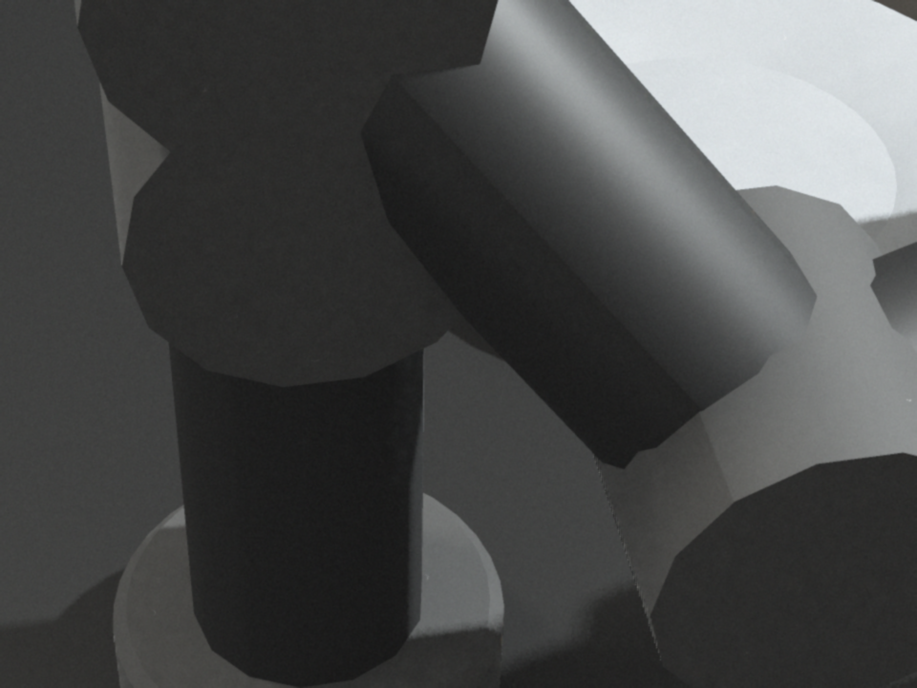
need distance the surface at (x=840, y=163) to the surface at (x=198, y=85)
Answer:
approximately 42 centimetres
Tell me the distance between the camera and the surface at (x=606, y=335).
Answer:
approximately 47 centimetres
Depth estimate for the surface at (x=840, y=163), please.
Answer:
approximately 82 centimetres
